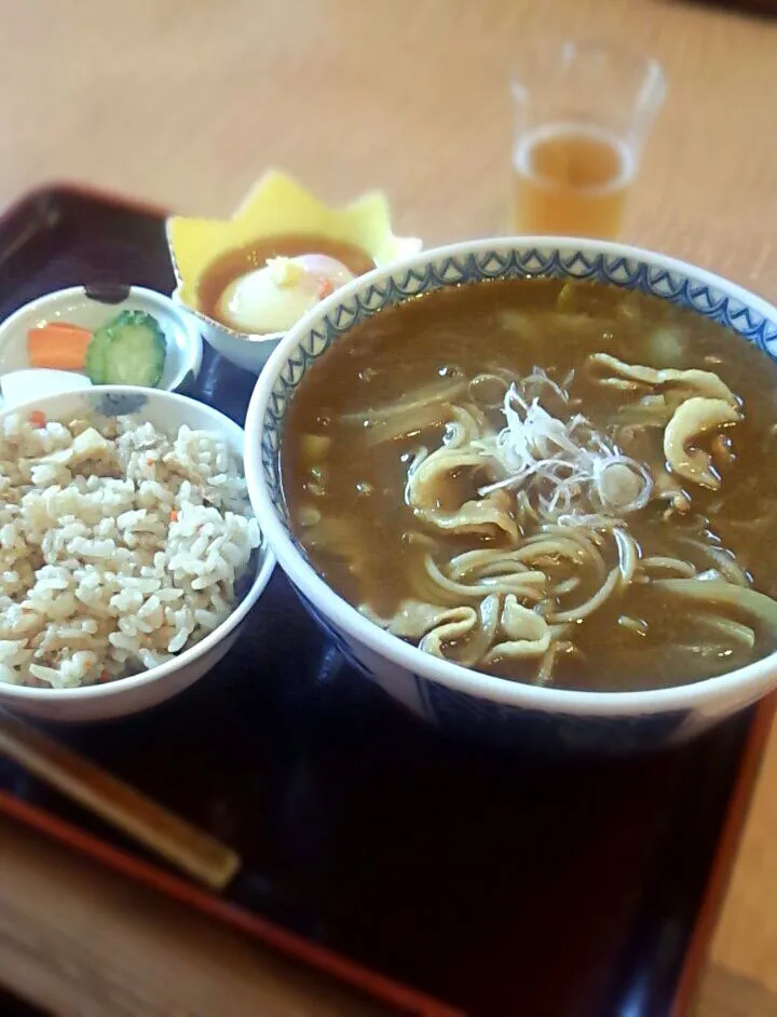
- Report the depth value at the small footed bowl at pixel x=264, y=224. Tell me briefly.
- 0.659 m.
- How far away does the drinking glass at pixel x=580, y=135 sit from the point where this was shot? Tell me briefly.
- Maybe 0.706 m.
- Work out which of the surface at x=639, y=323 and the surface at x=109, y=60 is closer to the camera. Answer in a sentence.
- The surface at x=639, y=323 is nearer.
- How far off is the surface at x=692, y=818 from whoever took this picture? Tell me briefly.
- 0.501 m from the camera.
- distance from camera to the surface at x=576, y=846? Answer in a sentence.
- It's roughly 0.495 m from the lens.
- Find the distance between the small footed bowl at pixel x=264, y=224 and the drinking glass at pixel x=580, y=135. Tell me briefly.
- 0.160 m
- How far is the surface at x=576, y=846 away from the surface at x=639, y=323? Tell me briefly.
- Estimated: 0.190 m.
